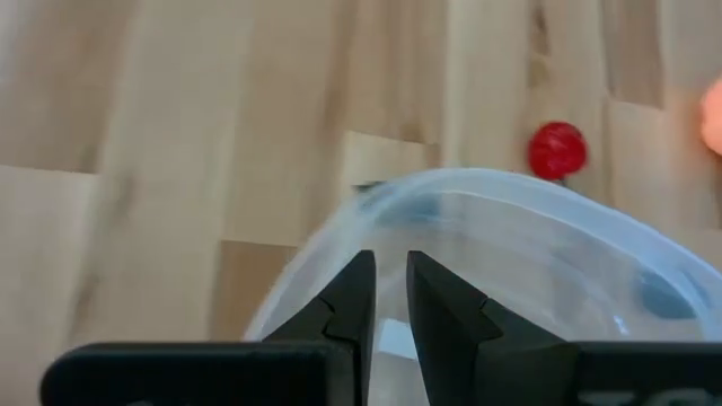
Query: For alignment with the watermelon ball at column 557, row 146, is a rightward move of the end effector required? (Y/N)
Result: Y
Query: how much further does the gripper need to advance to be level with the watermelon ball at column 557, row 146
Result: 2.7 inches
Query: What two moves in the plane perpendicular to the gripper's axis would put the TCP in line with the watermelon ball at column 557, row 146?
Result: 3.1 inches to the right; 1.0 inches up
